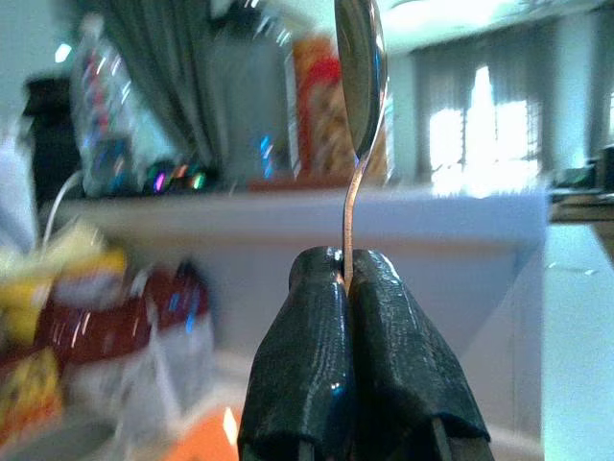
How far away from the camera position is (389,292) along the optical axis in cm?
7.2

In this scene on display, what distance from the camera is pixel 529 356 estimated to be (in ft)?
0.970

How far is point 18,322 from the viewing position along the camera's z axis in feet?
1.231

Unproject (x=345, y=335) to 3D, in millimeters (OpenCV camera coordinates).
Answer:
(6, 17, 64)

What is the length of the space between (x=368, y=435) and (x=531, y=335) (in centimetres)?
28.2

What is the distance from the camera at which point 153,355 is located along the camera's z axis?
0.391 metres

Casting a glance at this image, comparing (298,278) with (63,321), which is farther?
(63,321)

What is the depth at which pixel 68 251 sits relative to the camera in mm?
537

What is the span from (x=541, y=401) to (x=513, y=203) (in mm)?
164

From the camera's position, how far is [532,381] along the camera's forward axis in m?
0.298

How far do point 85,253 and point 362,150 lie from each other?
0.541 meters

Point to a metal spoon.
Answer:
(360,78)

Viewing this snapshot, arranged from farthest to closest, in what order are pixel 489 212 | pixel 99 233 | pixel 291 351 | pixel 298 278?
pixel 99 233
pixel 489 212
pixel 298 278
pixel 291 351

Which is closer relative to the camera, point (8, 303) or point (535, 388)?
point (535, 388)

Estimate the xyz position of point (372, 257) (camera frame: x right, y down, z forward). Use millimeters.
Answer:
(14, 6, 89)

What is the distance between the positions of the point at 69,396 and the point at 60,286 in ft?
0.340

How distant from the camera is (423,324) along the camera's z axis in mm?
66

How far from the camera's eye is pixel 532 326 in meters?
0.289
